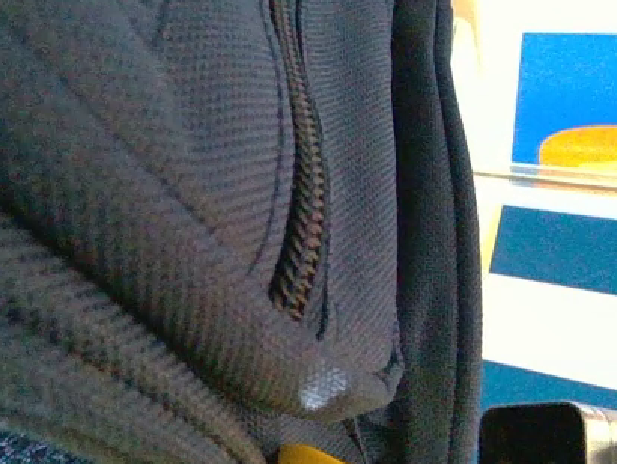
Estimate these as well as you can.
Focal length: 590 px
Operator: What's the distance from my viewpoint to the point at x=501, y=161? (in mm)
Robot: 801 mm from the camera.
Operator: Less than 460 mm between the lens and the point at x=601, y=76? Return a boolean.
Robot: false
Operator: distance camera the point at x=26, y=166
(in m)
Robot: I'd estimate 0.059 m.
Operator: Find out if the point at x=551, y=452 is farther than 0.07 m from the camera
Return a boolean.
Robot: true
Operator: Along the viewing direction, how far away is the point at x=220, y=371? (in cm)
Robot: Maybe 8.3 cm.
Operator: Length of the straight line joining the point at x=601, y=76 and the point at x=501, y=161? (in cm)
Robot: approx 20.7 cm
